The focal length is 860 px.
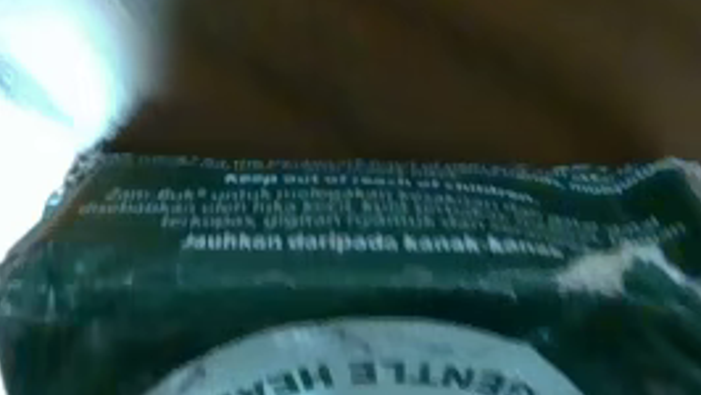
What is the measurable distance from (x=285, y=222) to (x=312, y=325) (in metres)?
0.010

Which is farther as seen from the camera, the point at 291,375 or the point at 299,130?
the point at 299,130

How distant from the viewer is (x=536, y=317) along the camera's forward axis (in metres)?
0.062

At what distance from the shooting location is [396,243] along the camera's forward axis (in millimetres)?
66

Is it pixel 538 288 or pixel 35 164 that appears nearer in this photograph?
pixel 538 288

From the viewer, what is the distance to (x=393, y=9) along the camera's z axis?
0.078 metres

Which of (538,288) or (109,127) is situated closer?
(538,288)

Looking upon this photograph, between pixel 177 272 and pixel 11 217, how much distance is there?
0.110 ft

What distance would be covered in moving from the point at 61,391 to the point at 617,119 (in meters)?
0.055

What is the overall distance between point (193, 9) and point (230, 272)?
0.093ft

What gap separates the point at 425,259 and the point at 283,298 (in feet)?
0.036

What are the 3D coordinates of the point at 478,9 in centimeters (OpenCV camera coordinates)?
(1.2, -1.7, 7.8)

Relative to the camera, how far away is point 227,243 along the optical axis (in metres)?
0.065

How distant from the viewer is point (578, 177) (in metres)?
0.079

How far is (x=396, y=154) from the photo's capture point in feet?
0.275

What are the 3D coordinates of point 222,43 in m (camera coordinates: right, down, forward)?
(-0.012, -0.014, 0.079)

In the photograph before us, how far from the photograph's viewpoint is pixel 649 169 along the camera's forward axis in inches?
3.20

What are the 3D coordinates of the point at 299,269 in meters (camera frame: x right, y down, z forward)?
(-0.004, 0.005, 0.062)

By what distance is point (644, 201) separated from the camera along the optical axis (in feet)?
0.250

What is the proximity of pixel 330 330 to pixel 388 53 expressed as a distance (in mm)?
29

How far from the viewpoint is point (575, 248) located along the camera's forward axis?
2.61 inches
